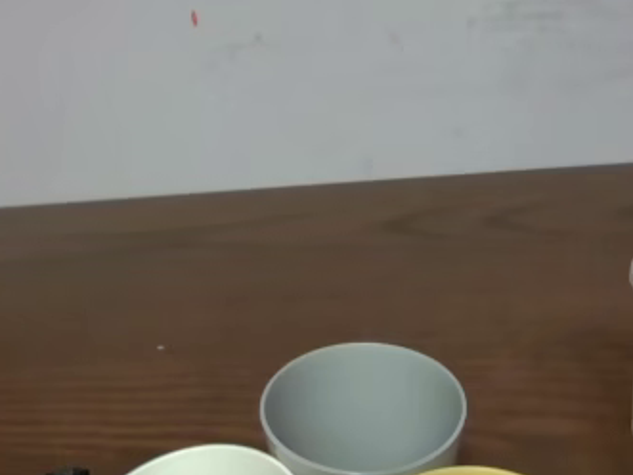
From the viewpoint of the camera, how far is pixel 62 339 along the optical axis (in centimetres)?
45.0

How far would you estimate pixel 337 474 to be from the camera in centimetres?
20.0

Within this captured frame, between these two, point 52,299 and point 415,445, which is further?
point 52,299

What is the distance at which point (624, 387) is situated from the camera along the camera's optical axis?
1.062 feet

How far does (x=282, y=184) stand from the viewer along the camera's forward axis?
0.620m

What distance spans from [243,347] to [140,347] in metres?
0.073

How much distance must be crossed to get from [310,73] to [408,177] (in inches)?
5.13

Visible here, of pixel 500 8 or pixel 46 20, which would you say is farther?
pixel 46 20

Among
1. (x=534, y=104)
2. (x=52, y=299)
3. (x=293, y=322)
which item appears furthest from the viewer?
(x=534, y=104)

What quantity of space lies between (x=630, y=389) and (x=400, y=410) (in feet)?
0.489

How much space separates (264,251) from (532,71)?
276mm

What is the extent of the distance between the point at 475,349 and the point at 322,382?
0.145 meters

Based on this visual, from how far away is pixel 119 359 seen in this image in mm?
420

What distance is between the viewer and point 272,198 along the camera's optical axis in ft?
2.005

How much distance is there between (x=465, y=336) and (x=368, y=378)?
5.48 inches

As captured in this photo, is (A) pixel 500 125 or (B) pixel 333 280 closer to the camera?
(B) pixel 333 280

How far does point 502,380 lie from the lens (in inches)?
13.54

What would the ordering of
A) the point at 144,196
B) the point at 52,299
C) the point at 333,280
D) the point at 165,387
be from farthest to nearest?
the point at 144,196 > the point at 52,299 > the point at 333,280 > the point at 165,387

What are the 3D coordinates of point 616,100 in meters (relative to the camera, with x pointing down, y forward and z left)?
(-0.120, 0.528, -0.264)

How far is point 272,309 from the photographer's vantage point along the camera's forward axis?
1.456 ft

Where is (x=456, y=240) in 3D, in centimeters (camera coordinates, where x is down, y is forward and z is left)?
(0.2, 49.0, -11.2)

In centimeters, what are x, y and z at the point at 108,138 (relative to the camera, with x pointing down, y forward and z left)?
(-9.4, 63.0, 19.9)

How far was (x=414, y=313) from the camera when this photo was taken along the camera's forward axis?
41.5 cm
